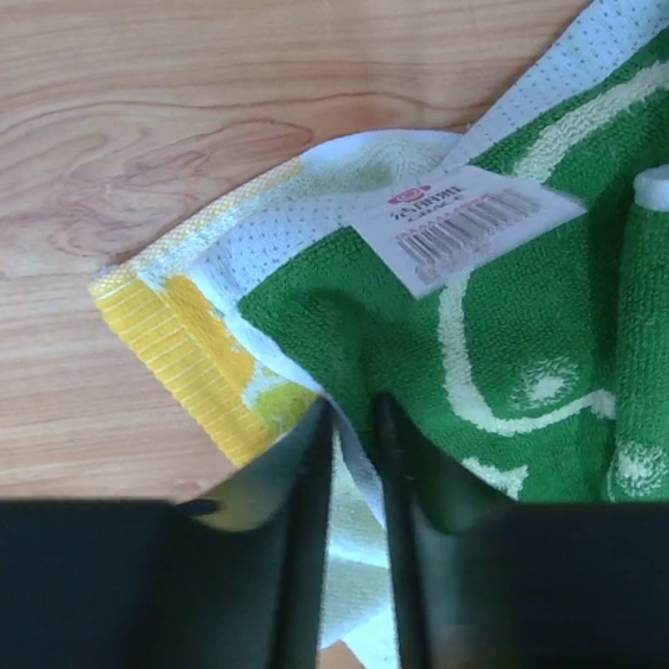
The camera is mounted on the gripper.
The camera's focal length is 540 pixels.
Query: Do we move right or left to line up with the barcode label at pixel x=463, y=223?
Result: right
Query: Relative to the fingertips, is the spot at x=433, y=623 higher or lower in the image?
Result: lower
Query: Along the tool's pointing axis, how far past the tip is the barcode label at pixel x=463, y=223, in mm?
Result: 7
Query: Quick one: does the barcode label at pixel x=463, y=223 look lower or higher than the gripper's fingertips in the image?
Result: higher
